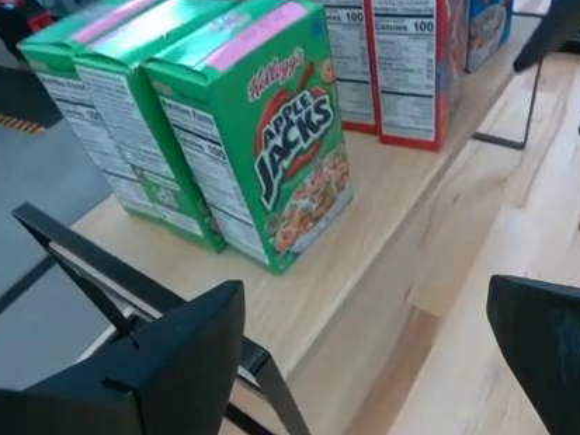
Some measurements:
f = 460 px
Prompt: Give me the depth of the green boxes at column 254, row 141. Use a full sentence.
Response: Along the camera's viewing axis, the green boxes at column 254, row 141 are 20.5 cm out.

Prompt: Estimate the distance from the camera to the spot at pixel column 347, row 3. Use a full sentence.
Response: Seen from the camera, the spot at pixel column 347, row 3 lies at a depth of 26.5 cm.

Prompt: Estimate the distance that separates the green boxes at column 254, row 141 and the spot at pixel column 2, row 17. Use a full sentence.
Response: The direct distance between the green boxes at column 254, row 141 and the spot at pixel column 2, row 17 works out to 348.7 cm.

